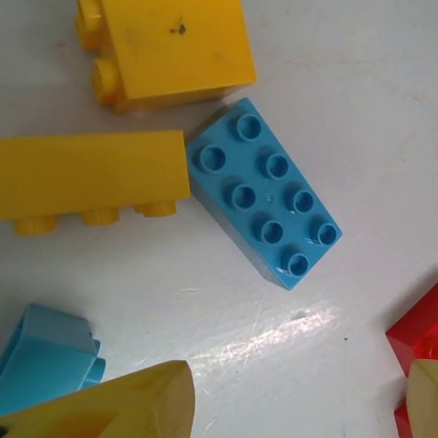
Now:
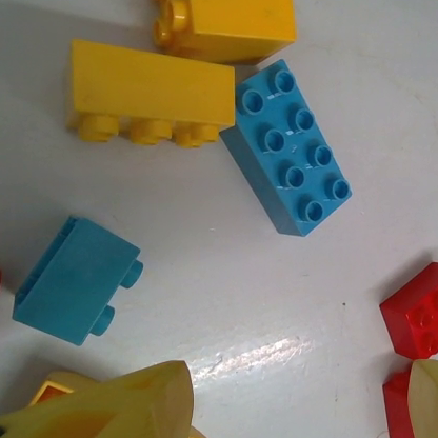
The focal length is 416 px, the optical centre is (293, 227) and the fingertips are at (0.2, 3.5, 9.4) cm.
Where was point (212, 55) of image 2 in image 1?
[162, 105]
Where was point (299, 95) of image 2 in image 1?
[270, 136]
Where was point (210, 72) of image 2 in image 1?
[151, 142]
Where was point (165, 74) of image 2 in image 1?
[97, 157]
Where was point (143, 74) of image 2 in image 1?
[70, 163]
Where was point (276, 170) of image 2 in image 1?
[249, 227]
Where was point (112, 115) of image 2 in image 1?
[39, 216]
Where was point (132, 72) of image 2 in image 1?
[55, 164]
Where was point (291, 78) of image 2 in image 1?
[257, 121]
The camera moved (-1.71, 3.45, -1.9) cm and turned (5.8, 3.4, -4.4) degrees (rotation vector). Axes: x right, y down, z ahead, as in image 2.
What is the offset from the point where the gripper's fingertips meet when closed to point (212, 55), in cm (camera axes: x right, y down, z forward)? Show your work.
Match in image 1: (162, 105)
Lens distortion: small
Without the rotation = (162, 105) rotated by (-5.8, -3.4, 4.4) degrees = (146, 137)
Disparity in y = 137 − 55 = 82 px
Pixels from centre = 137 − 227 = -90 px
Depth = (focal length × move down − pixels from centre × move ahead) ÷ disparity = (416 × 3.45 − (-90) × (-1.9)) ÷ 82 = (1435.2 − 171) ÷ 82 = 1264.2 ÷ 82 = 15.4 cm
Right of the camera = (x − centre x) × depth ÷ focal length = (212 − 293) × 15.4 ÷ 416 = -3.0 cm
Down from the camera = (y − centre y) × depth ÷ focal length = (55 − 227) × 15.4 ÷ 416 = -6.4 cm
From the fingertips = (right, down, depth) − fingertips = (-3.0, -6.4, 15.4) − (0.2, 3.5, 9.4) = (-3.2, -9.9, 6.0) cm
Between the fingers? no
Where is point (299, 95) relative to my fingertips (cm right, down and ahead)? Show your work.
Match in image 1: (270, 136)
Lens distortion: small
Without the rotation = (270, 136) rotated by (-5.8, -3.4, 4.4) degrees = (251, 177)
Disparity in y = 177 − 95 = 82 px
Pixels from centre = 177 − 227 = -50 px
Depth = (focal length × move down − pixels from centre × move ahead) ÷ disparity = (416 × 3.45 − (-50) × (-1.9)) ÷ 82 = (1435.2 − 95) ÷ 82 = 1340.2 ÷ 82 = 16.3 cm
Right of the camera = (x − centre x) × depth ÷ focal length = (299 − 293) × 16.3 ÷ 416 = 0.2 cm
Down from the camera = (y − centre y) × depth ÷ focal length = (95 − 227) × 16.3 ÷ 416 = -5.2 cm
From the fingertips = (right, down, depth) − fingertips = (0.2, -5.2, 16.3) − (0.2, 3.5, 9.4) = (0.0, -8.7, 6.9) cm
Between the fingers? no
